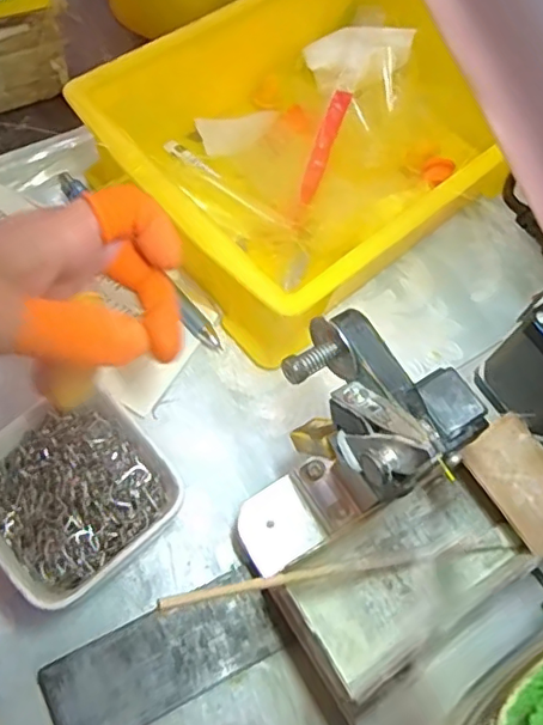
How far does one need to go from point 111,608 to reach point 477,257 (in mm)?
282

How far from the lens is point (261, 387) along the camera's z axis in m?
0.36

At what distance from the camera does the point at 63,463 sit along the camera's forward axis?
305 millimetres

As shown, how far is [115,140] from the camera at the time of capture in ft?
1.04

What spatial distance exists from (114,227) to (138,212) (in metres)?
0.01

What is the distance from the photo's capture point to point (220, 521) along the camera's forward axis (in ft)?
1.08

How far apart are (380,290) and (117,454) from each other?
0.589ft

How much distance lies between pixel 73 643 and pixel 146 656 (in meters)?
0.03

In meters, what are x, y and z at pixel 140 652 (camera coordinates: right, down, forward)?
(-0.056, 0.122, 0.295)

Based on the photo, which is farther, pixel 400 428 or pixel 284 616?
pixel 284 616

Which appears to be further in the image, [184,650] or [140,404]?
[140,404]

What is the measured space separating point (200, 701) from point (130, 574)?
0.06 m

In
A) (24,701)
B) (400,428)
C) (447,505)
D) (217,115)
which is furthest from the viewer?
(217,115)

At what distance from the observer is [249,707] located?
0.974 ft

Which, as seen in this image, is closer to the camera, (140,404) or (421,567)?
(421,567)

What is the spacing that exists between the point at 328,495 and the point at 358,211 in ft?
0.50

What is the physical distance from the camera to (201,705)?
294 mm

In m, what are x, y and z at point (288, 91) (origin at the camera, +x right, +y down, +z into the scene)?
(0.012, -0.181, 0.439)

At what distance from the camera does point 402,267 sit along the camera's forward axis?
0.41 metres

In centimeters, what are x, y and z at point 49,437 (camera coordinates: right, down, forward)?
(-10.2, 3.4, 30.6)

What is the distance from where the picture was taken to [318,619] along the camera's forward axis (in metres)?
0.29

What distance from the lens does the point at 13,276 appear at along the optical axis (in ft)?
0.77

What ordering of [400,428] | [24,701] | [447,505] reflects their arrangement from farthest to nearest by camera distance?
[447,505] → [24,701] → [400,428]
